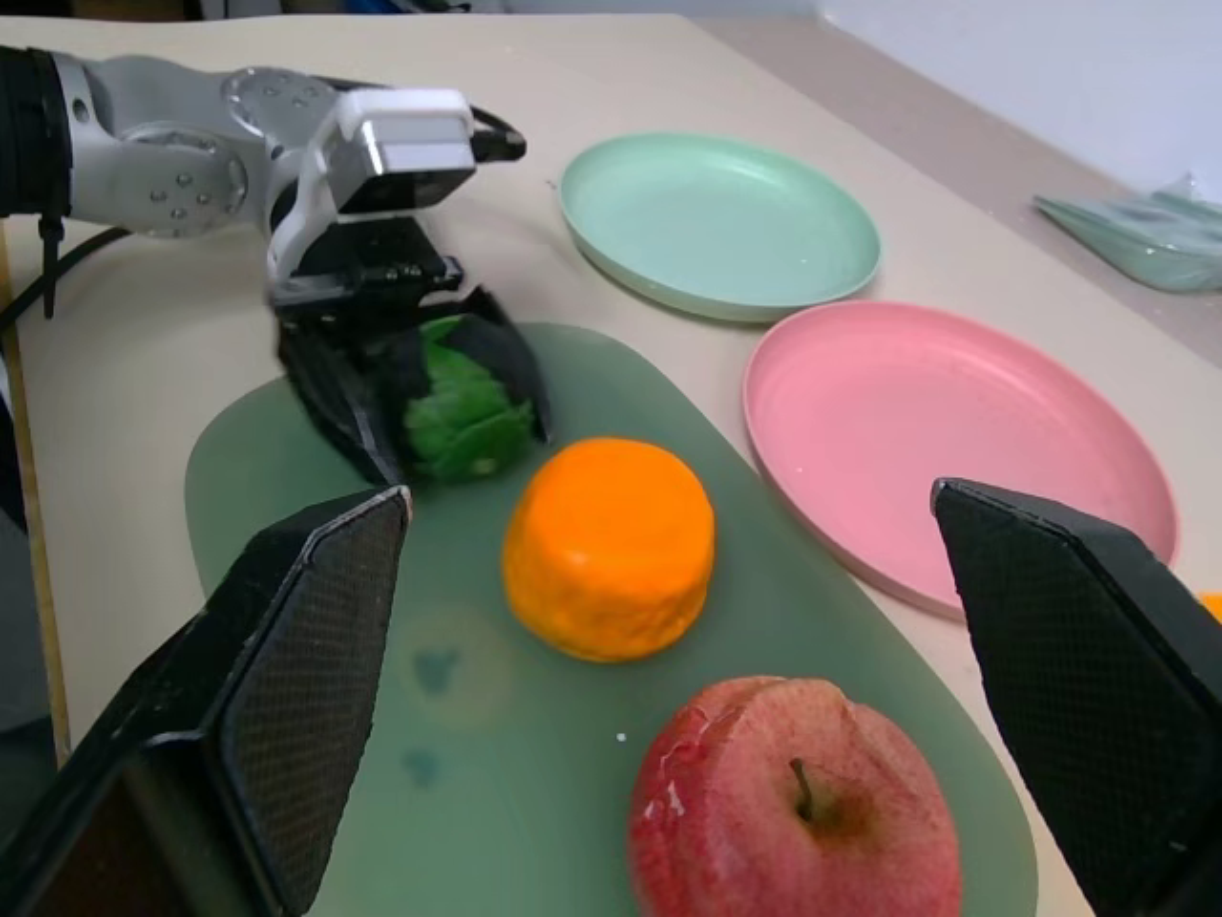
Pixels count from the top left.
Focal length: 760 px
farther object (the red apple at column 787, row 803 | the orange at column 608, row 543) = The orange.
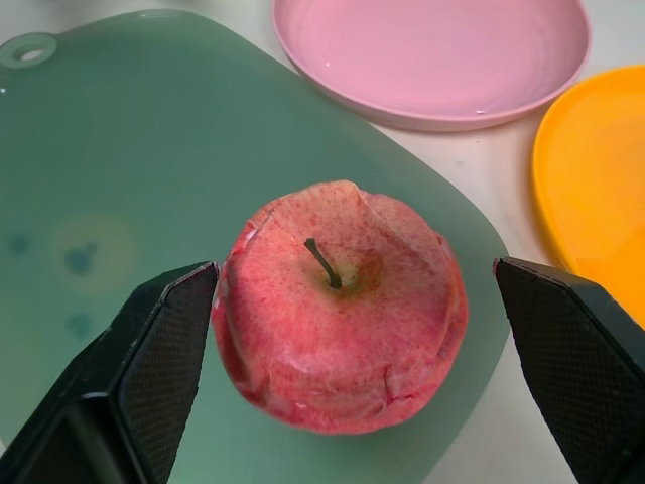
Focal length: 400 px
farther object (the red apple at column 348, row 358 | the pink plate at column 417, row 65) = The pink plate.
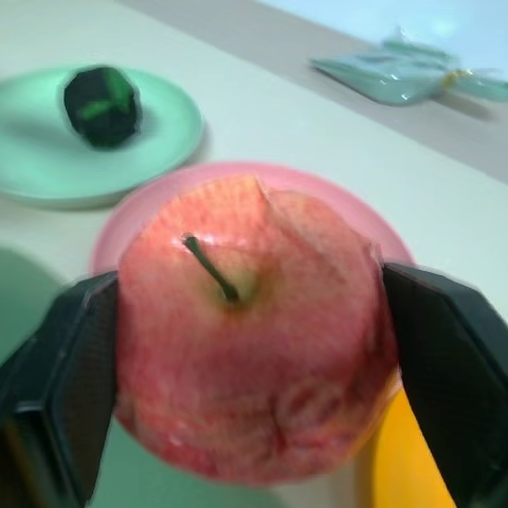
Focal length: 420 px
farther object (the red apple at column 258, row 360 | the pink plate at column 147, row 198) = The pink plate.
